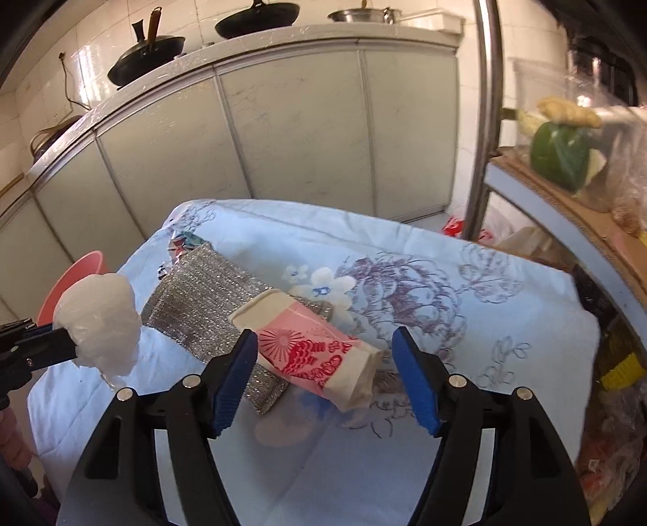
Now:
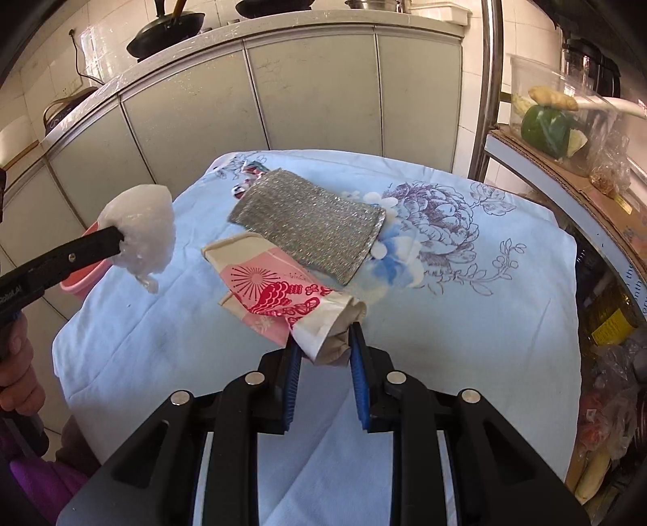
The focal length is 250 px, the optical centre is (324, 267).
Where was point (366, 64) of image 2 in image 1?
[351, 83]
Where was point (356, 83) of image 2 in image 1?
[340, 106]
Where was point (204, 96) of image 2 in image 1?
[177, 129]
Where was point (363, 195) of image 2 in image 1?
[312, 272]
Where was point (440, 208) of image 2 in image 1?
[413, 293]
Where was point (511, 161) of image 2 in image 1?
[517, 197]
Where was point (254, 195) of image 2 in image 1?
[166, 290]
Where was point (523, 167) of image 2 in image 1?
[532, 206]
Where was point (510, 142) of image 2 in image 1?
[516, 173]
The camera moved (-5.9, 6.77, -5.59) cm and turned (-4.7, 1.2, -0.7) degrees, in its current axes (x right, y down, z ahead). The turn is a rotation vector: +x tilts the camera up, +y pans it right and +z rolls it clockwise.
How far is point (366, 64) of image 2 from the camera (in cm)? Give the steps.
Same point in image 1: (351, 83)
Lens distortion: too large to triangulate
Estimated depth ≈ 57.3 cm
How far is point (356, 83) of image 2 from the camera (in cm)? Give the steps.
Same point in image 1: (340, 106)
Lens distortion: too large to triangulate
Estimated depth ≈ 62.0 cm
